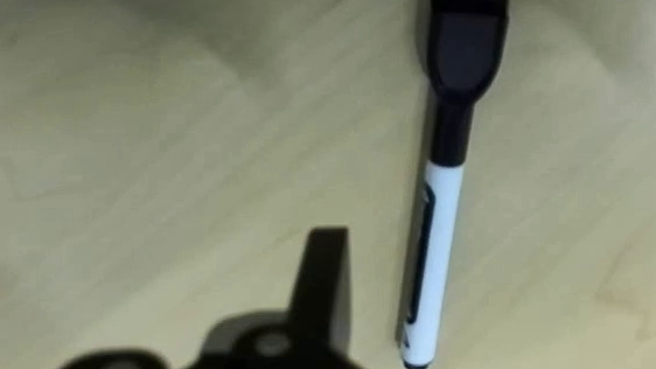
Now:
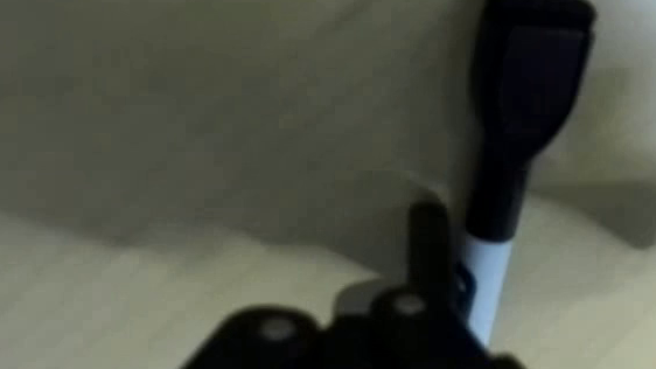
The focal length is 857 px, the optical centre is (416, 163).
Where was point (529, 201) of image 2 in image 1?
[474, 134]
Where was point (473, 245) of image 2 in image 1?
[433, 169]
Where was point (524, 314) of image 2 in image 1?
[485, 225]
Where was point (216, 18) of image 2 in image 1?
[247, 2]
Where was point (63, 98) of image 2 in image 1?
[150, 54]
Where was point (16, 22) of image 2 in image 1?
[120, 4]
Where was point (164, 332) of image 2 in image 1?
[221, 219]
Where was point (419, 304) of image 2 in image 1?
on the gripper
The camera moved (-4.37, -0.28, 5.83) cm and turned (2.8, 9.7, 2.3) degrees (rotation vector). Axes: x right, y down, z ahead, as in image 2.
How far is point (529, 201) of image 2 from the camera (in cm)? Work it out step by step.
In image 1: (474, 134)
Lens distortion: small
Corrected for the turn = (474, 134) rotated by (-2.8, -9.7, -2.3) degrees = (328, 177)
Shift in x = 328 − 529 = -201 px
Pixels from centre = 328 − 416 = -88 px
Depth = (focal length × move right − pixels from centre × move ahead) ÷ shift = (857 × (-4.37) − (-88) × 5.83) ÷ (-201) = (-3745.09 − (-513.04)) ÷ (-201) = -3232.05 ÷ (-201) = 16.1 cm
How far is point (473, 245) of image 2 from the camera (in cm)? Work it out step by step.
In image 1: (433, 169)
Lens distortion: small
Corrected for the turn = (433, 169) rotated by (-2.8, -9.7, -2.3) degrees = (288, 214)
Shift in x = 288 − 473 = -185 px
Pixels from centre = 288 − 416 = -128 px
Depth = (focal length × move right − pixels from centre × move ahead) ÷ shift = (857 × (-4.37) − (-128) × 5.83) ÷ (-185) = (-3745.09 − (-746.24)) ÷ (-185) = -2998.85 ÷ (-185) = 16.2 cm
